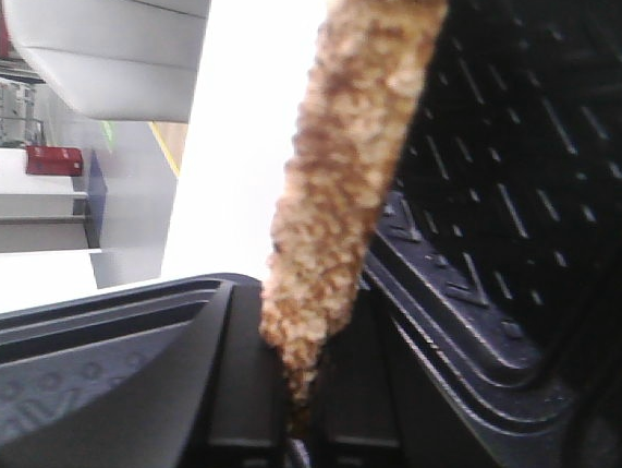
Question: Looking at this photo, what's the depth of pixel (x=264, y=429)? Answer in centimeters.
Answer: 7.8 centimeters

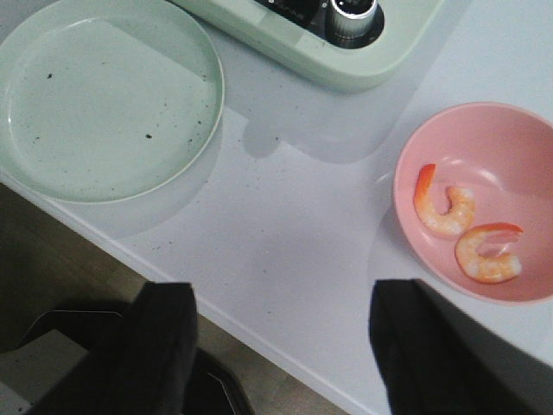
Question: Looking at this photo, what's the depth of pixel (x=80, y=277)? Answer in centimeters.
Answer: 109.8 centimeters

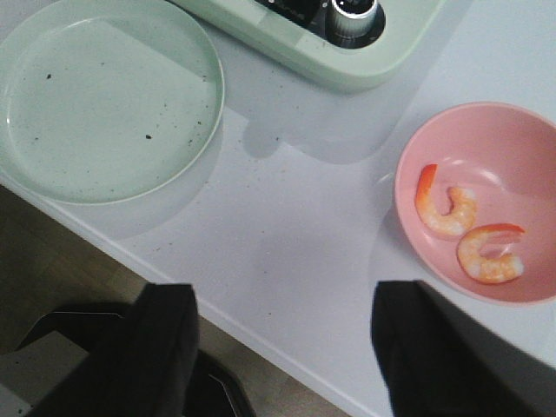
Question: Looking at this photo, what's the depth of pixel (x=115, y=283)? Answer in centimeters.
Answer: 109.7 centimeters

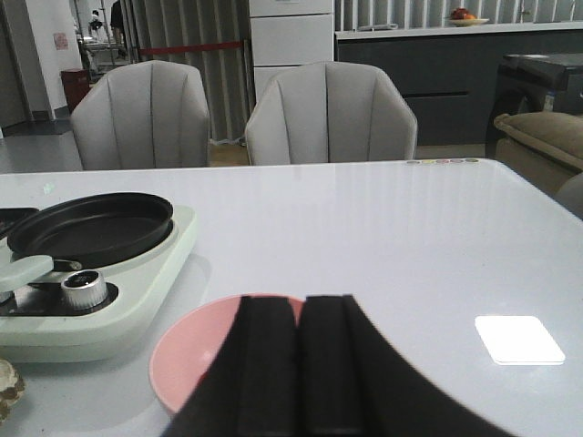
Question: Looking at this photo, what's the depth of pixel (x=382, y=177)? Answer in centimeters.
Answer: 83.4 centimeters

